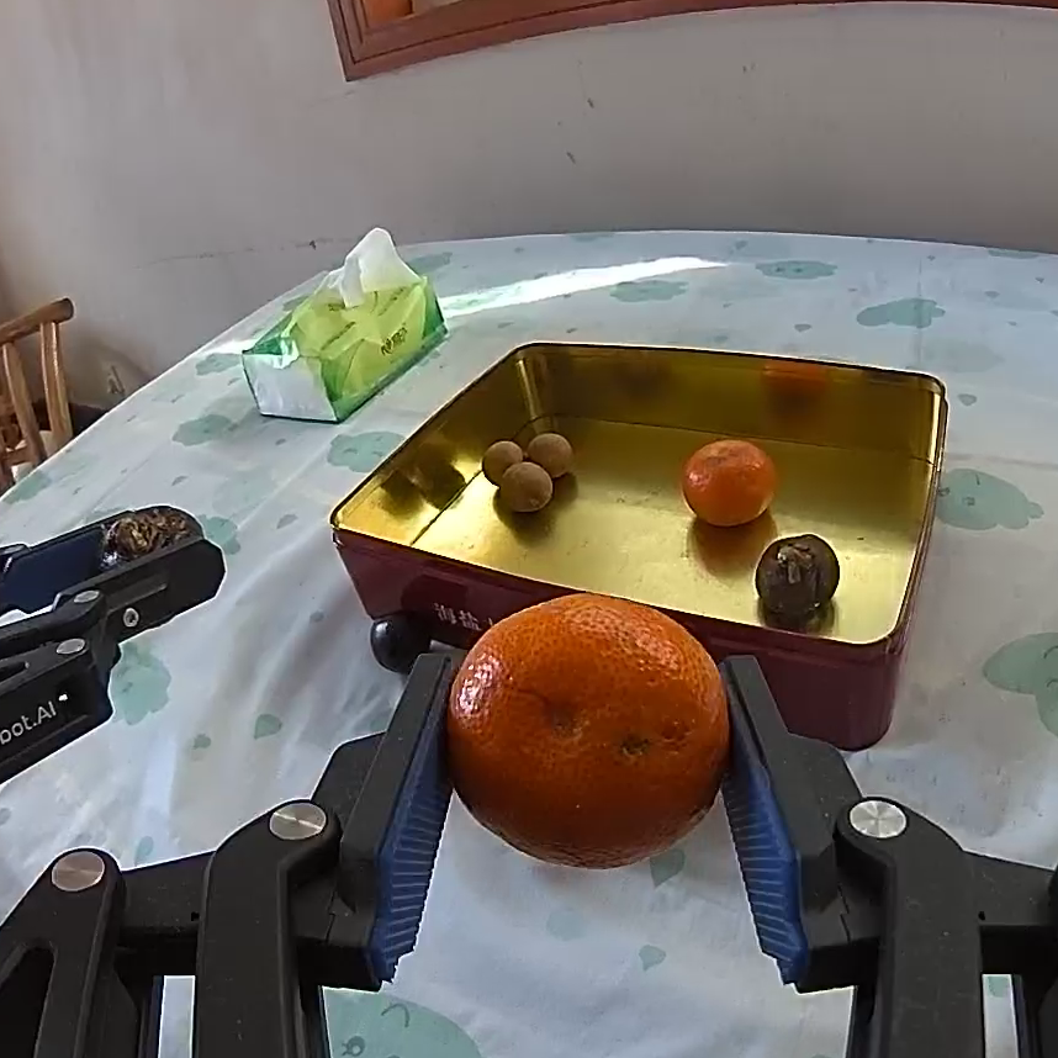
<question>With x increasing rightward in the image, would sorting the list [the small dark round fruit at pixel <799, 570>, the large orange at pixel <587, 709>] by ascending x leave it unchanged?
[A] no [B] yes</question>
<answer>[A] no</answer>
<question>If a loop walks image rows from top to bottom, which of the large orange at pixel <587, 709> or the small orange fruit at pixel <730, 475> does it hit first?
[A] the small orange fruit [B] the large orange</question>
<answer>[A] the small orange fruit</answer>
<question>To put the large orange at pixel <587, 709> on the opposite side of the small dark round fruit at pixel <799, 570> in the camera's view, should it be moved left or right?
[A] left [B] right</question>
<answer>[B] right</answer>
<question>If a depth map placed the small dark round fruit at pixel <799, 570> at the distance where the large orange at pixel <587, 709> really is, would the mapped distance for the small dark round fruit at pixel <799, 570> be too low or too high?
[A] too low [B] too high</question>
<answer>[A] too low</answer>
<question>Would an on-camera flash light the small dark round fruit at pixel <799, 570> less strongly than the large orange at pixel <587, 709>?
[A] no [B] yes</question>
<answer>[B] yes</answer>
